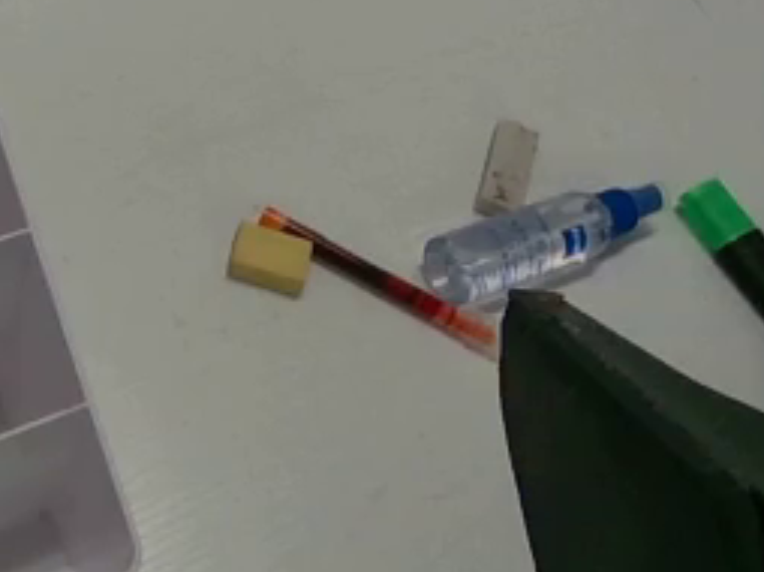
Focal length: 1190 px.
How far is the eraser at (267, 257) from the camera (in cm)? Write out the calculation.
Actual size ≈ 3.3 cm
Edges: (232, 247), (307, 270)
Apparent size = √((307 - 232)² + (270 - 247)²) = 78 px
Depth = focal length · actual size / apparent size = 1190 · 3.3 / 78 = 50.3 cm
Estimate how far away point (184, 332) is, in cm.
48.0
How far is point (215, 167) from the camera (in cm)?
53.2
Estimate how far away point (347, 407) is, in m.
0.477
